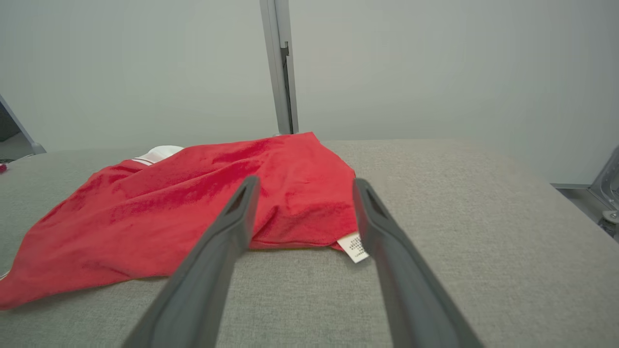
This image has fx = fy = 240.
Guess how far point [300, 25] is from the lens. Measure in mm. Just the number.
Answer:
584
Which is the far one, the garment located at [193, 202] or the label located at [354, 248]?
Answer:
garment
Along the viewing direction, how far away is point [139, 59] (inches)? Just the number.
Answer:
25.9
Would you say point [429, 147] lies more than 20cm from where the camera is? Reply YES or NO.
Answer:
YES.
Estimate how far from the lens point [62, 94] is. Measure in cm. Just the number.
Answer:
74.1
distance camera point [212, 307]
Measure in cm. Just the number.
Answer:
6.0
